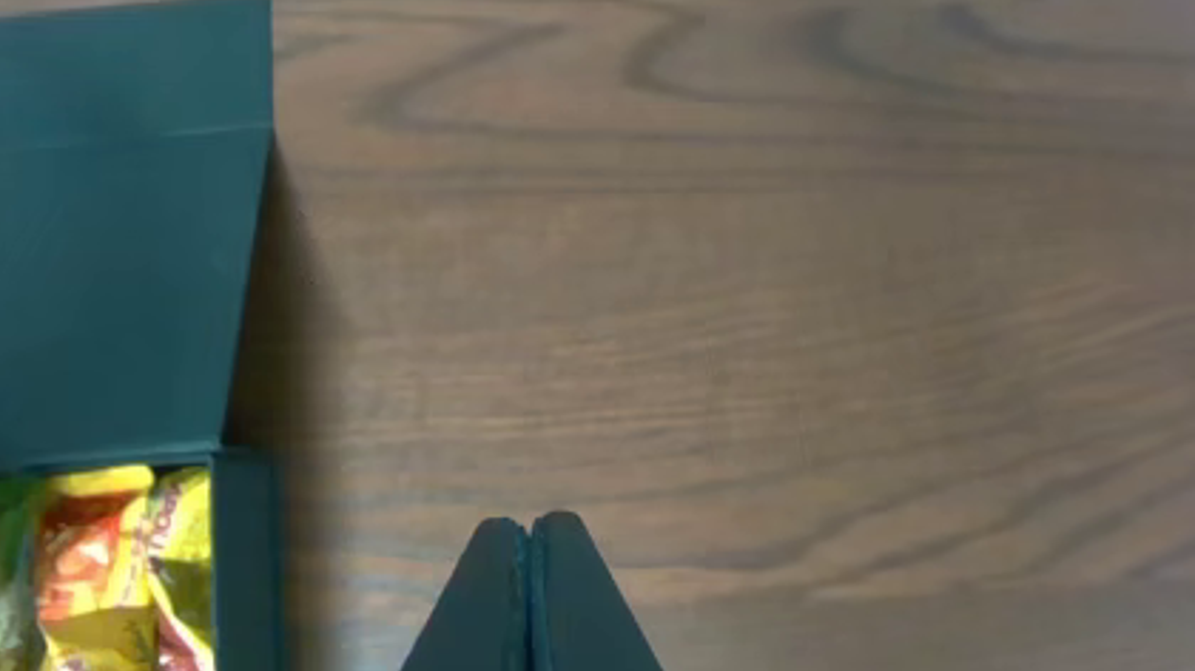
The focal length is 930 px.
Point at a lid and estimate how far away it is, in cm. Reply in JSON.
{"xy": [15, 336], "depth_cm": 38.6}
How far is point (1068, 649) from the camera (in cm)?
40.0
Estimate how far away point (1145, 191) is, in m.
0.450
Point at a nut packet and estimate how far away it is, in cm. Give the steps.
Position in the image: (98, 618)
Edge pixels: (38, 607), (149, 607)
Size in the image = 149 - 38 = 111 px
Real size: about 4.3 cm
Depth = focal length * real size / size in the image = 930 * 4.3 / 111 = 36.0 cm
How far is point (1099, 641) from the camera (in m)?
0.400
